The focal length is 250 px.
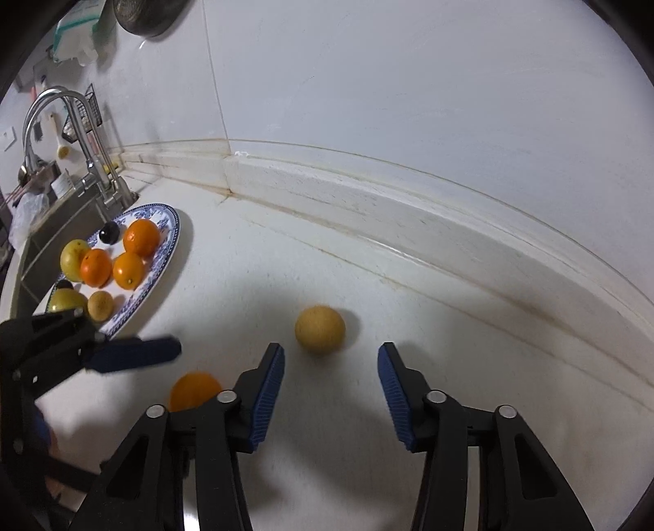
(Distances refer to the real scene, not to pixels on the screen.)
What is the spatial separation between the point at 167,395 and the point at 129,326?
0.249ft

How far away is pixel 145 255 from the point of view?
0.606 ft

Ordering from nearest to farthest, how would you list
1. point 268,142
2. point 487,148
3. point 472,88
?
point 472,88, point 487,148, point 268,142

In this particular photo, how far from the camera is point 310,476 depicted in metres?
0.096

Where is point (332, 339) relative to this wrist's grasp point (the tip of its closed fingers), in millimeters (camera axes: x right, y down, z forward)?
(0, -6, -4)

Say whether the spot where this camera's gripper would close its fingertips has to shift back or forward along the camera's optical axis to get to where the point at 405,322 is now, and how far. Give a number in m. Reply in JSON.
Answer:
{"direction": "forward", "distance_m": 0.021}

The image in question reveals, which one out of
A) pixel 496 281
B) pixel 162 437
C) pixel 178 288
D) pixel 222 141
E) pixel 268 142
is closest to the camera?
pixel 162 437

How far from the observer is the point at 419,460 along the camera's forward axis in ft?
0.320

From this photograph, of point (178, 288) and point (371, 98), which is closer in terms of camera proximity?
point (371, 98)

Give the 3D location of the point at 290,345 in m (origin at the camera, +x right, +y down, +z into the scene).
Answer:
(-0.024, 0.038, 0.144)

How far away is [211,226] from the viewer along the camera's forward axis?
0.223 meters

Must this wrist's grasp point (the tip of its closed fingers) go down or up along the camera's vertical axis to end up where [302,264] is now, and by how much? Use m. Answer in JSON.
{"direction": "up", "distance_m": 0.048}

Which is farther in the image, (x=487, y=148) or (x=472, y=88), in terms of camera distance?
(x=487, y=148)

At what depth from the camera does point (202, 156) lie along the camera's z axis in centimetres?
24.7

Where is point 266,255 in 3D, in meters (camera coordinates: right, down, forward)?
(-0.051, -0.020, 0.193)

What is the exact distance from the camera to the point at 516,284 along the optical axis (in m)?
0.141

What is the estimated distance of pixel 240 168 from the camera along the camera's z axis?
222 mm

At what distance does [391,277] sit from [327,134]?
11.5cm

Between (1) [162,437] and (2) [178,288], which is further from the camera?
(2) [178,288]

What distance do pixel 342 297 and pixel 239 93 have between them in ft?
0.654

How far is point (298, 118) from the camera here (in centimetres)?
16.5

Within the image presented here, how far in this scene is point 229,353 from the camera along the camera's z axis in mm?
141

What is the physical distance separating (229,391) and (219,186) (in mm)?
256

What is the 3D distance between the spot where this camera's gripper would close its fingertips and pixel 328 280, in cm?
5.7

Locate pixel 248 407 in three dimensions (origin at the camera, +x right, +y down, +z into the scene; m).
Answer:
(-0.027, 0.041, 0.072)

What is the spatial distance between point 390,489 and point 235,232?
22.4cm
